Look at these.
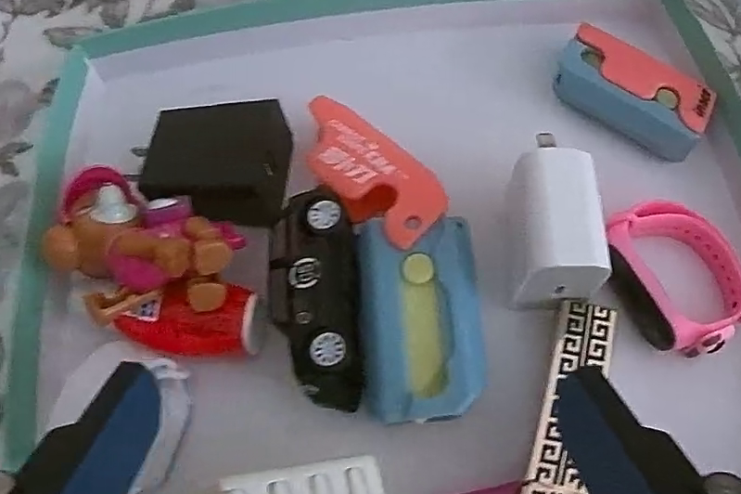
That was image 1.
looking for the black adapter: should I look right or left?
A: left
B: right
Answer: A
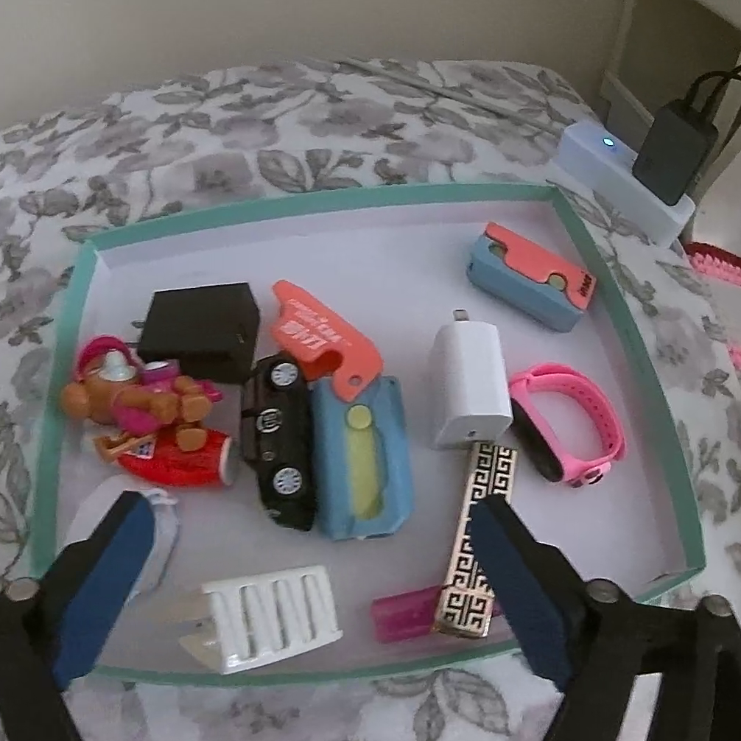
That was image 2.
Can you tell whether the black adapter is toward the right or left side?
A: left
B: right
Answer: A
